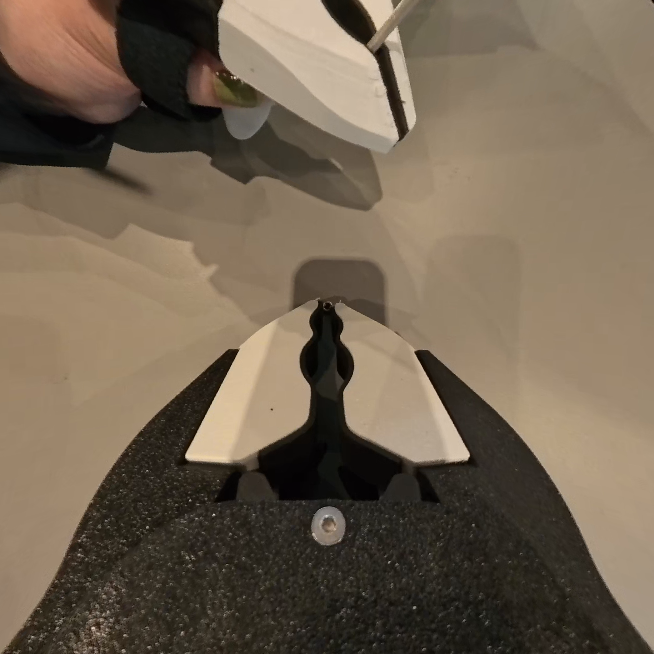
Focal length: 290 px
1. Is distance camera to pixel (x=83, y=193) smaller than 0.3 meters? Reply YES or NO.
YES.
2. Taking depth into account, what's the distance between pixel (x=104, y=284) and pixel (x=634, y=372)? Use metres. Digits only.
0.278
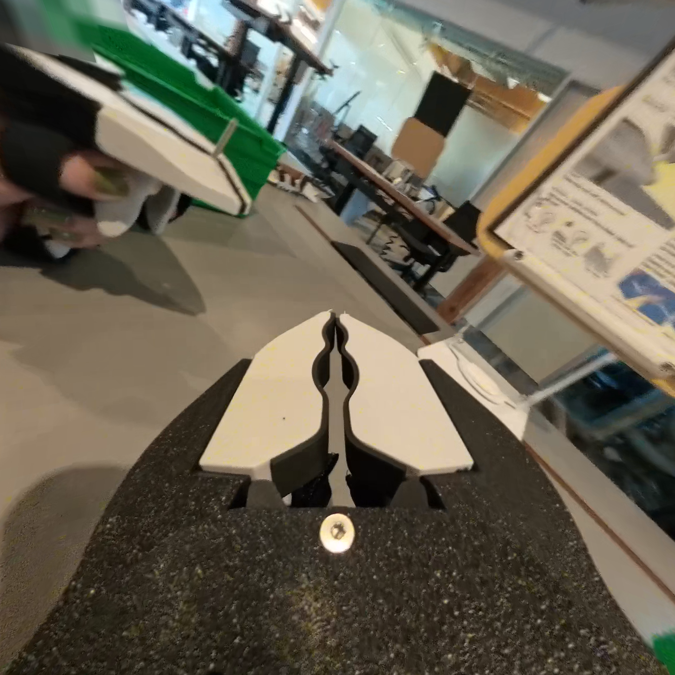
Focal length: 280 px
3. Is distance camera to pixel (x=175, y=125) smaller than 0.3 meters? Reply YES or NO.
YES.
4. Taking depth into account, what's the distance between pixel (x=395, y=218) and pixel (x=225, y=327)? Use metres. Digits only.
1.827
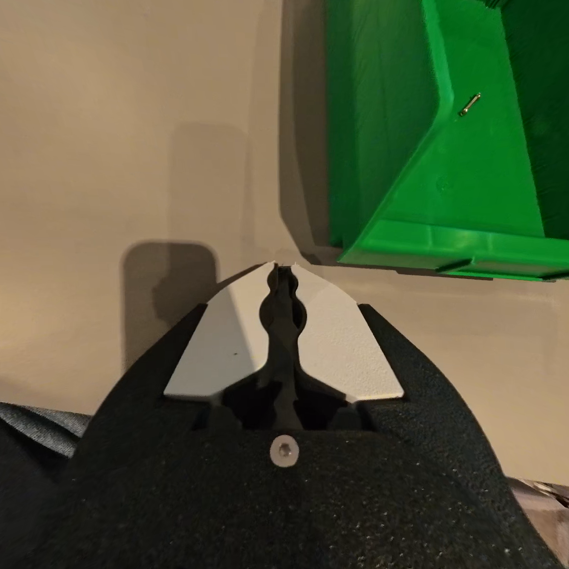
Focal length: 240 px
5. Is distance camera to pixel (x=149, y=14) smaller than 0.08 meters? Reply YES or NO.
NO.
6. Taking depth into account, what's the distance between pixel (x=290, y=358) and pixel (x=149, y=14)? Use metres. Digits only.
0.246
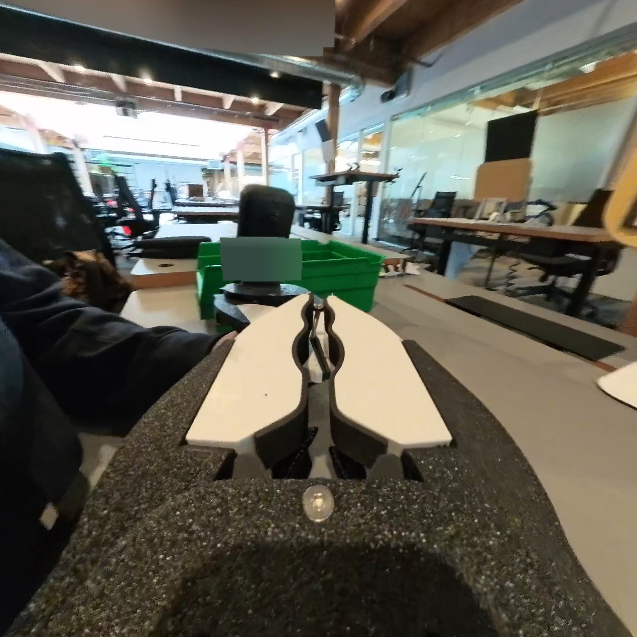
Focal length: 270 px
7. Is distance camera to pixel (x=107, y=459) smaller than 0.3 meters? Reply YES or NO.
YES.
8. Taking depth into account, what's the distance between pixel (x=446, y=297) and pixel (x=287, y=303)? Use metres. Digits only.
0.557
